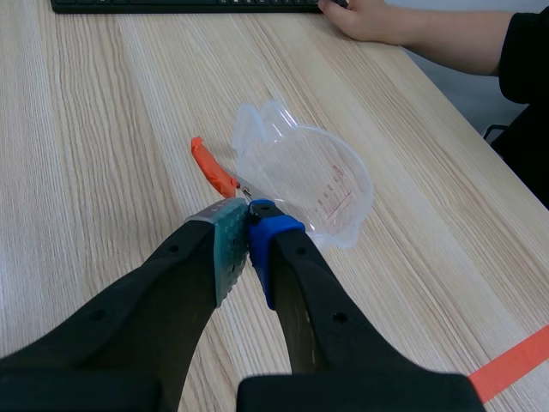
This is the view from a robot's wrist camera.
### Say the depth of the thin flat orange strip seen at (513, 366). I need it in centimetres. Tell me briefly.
Depth: 27.4 cm.

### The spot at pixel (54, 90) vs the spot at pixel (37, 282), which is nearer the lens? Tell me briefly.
I'd say the spot at pixel (37, 282).

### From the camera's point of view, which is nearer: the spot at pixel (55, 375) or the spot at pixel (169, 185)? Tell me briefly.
The spot at pixel (55, 375).

